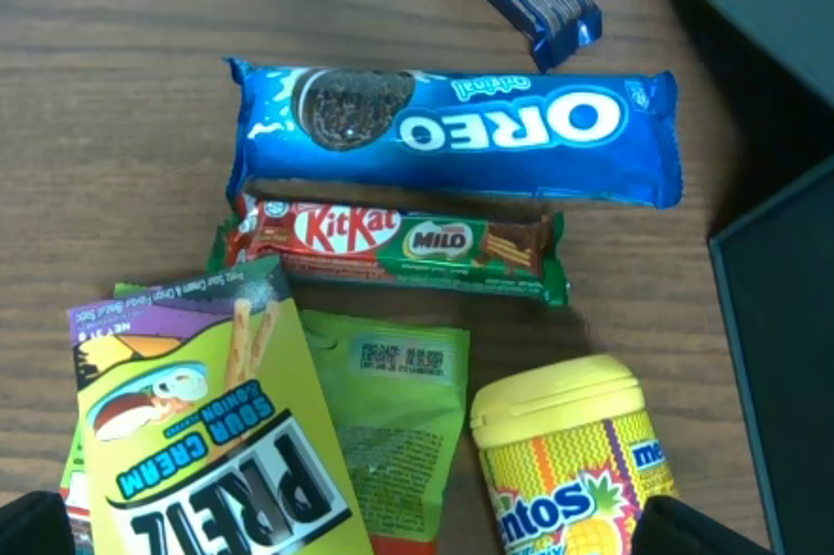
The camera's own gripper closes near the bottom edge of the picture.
In order to align with the green packet at (389,365), should the arm translate left or right?
I'm going with right.
Hey, is the KitKat bar at (351,244) within 2 inches of your fingertips right now?
No.
Approach-axis distance from fingertips to the green packet at (389,365), please. In inches, please. A rough figure will do.
Approx. 5 inches.
